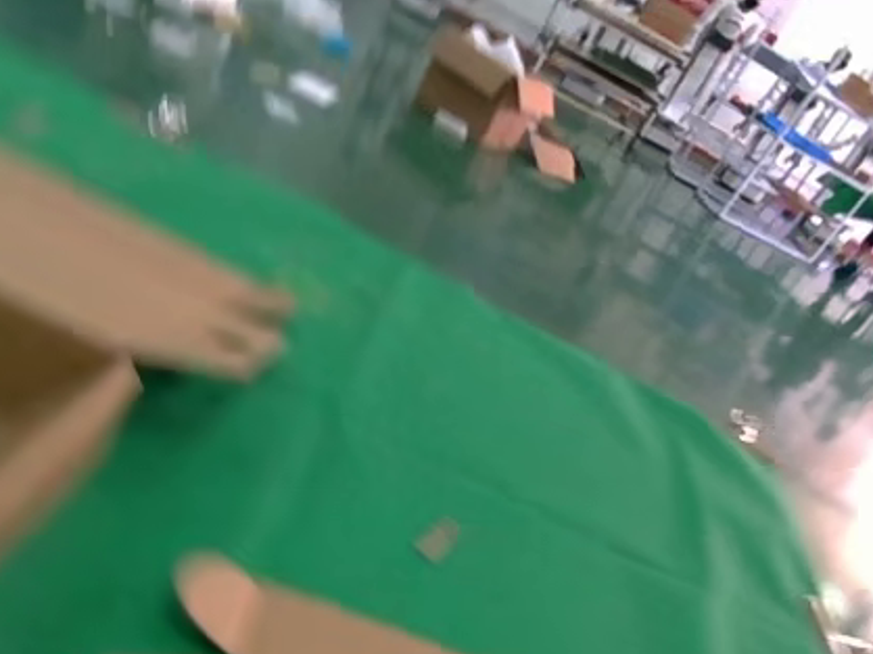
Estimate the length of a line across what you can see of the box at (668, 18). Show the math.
Real span ≈ 40.3 cm
Edges: (643, 4), (694, 33)
Apparent span = √((694 − 643)² + (33 − 4)²) = 59 px
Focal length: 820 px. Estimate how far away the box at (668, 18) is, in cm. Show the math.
Depth = focal length × real span ÷ apparent span = 820 × 40.3 ÷ 59 = 560.1 cm
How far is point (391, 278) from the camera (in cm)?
66.8
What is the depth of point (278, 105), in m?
3.331
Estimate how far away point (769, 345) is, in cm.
399.6
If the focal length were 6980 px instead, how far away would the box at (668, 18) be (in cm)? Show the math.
Depth = focal length × real span ÷ apparent span = 6980 × 40.3 ÷ 59 = 4767.7 cm
